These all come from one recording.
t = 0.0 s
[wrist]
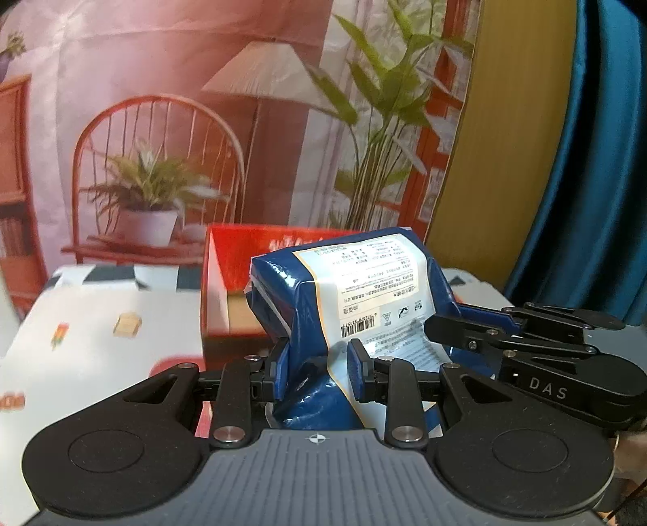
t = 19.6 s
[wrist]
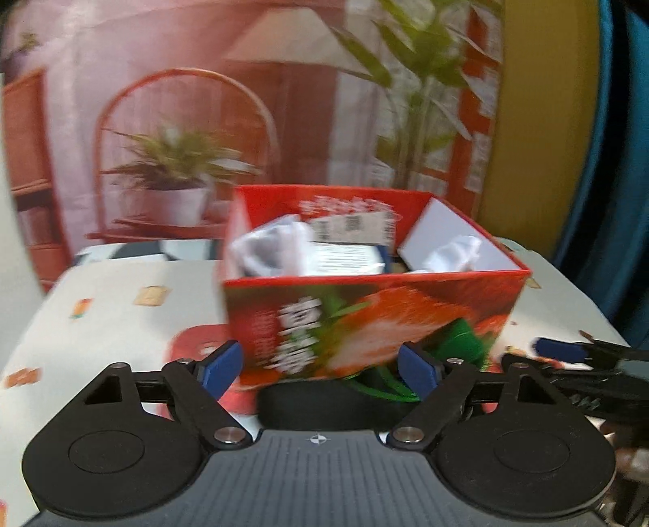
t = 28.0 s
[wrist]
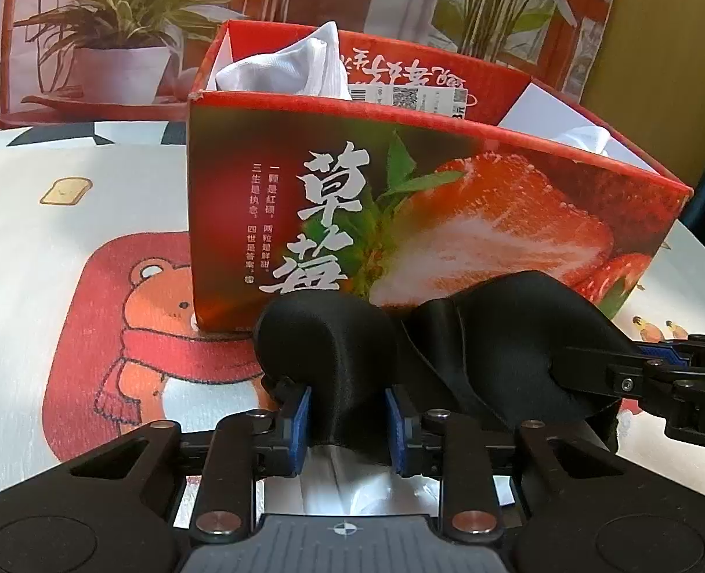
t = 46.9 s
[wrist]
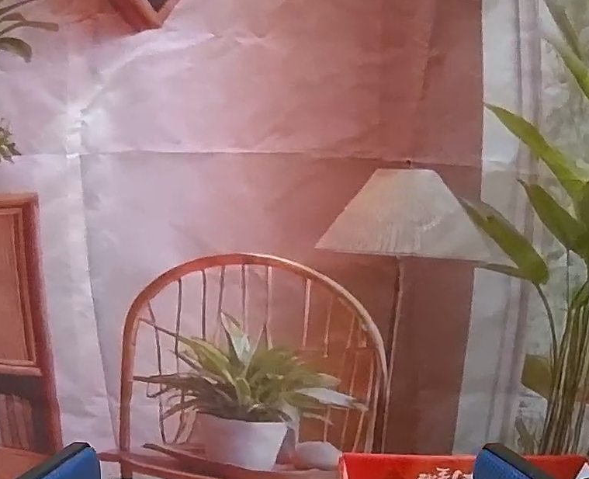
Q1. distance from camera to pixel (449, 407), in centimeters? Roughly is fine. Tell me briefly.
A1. Approximately 80 cm.

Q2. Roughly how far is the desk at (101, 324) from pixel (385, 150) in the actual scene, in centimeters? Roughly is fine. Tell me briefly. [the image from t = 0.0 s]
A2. Close to 65 cm.

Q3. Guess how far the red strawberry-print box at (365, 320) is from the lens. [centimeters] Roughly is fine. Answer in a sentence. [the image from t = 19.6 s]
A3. The camera is 25 cm from the red strawberry-print box at (365, 320).

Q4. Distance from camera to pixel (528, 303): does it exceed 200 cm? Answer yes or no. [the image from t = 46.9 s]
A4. no

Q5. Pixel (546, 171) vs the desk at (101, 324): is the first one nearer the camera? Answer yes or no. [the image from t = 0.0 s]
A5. no

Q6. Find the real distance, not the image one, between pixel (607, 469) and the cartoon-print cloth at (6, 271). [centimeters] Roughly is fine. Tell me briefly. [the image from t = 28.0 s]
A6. Somewhere around 32 cm.

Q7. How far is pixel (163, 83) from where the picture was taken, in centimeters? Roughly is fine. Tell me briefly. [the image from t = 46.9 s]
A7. Looks like 78 cm.

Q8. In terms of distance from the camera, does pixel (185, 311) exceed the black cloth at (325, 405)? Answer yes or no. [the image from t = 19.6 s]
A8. yes

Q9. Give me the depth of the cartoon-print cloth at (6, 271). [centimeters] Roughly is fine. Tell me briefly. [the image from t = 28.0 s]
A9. Roughly 22 cm.

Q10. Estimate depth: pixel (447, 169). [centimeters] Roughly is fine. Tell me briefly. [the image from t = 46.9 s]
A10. Approximately 75 cm.

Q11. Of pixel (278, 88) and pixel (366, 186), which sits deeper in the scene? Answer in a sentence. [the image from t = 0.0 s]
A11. Pixel (366, 186) is the more distant one.

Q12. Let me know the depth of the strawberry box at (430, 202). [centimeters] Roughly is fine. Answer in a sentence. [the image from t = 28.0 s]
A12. The strawberry box at (430, 202) sits about 20 cm away.

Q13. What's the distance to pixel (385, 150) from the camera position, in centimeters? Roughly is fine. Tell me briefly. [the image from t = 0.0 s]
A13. Estimated at 63 cm.

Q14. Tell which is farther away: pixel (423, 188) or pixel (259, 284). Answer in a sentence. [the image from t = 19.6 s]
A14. Pixel (423, 188) is more distant.

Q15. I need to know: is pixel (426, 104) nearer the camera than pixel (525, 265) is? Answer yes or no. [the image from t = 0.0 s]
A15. yes

